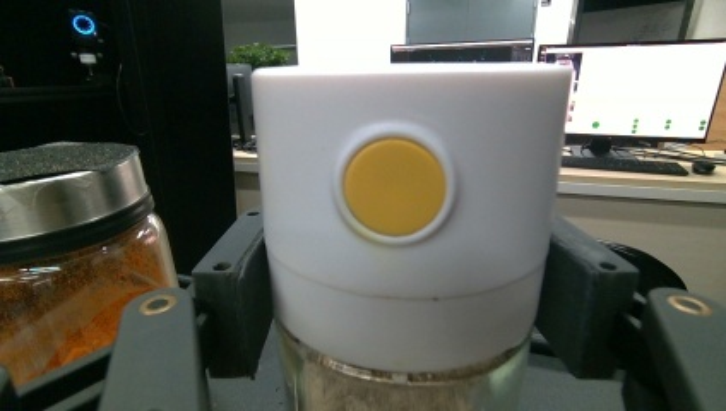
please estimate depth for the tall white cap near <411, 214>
That's 0.06 m.
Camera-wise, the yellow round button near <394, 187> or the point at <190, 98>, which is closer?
The nearer one is the yellow round button near <394, 187>.
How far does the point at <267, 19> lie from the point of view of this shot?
It's about 3.68 m away.
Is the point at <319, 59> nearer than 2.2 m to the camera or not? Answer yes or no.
No.
